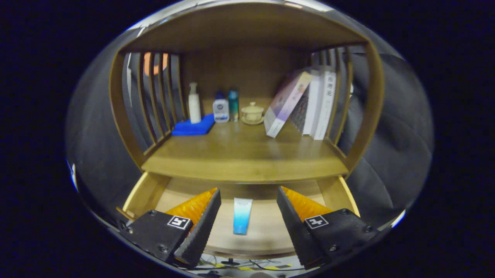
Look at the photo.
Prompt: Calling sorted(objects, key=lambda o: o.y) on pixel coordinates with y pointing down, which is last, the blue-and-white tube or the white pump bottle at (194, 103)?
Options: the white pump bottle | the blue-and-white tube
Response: the blue-and-white tube

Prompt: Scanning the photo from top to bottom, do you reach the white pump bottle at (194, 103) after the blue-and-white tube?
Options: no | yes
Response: no

